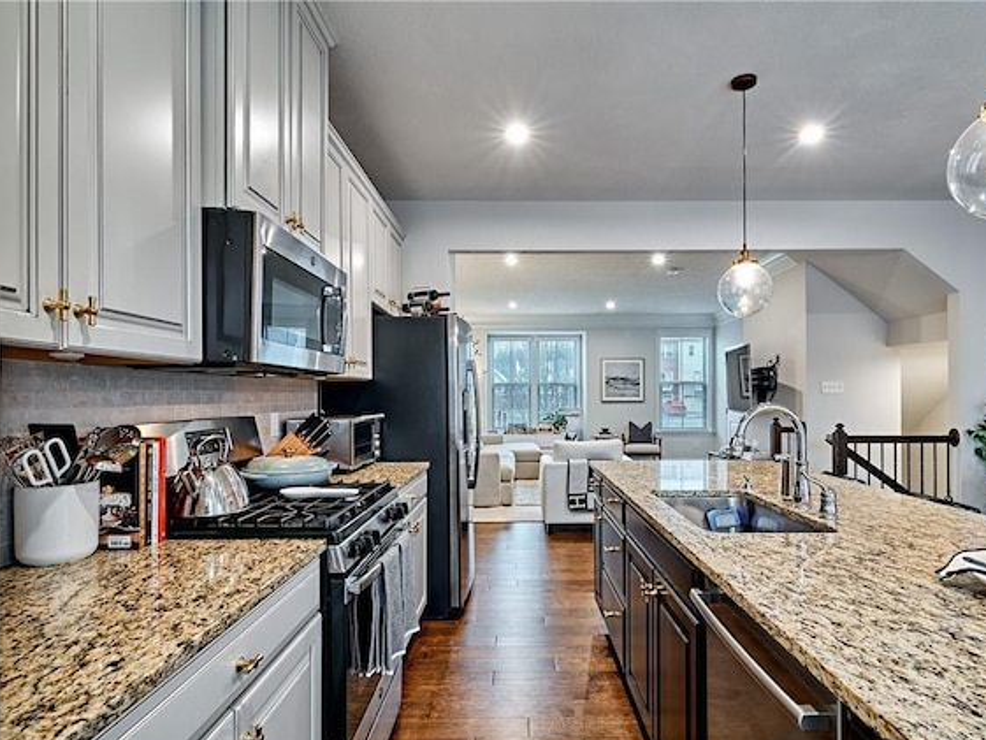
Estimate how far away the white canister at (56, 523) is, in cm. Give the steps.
Edge pixels: (12, 522), (99, 522)
Actual span ≈ 18.5 cm
Span in the image = 99 − 12 = 87 px
Focal length ≈ 620 px
Distance = focal length × actual span / span in the image = 620 × 18.5 / 87 = 131.8 cm
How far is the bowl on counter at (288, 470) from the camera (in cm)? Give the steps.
Edge pixels: (240, 473), (333, 471)
Actual span ≈ 34.5 cm
Span in the image = √((333 − 240)² + (473 − 471)²) = 93 px
Distance = focal length × actual span / span in the image = 620 × 34.5 / 93 = 230.0 cm
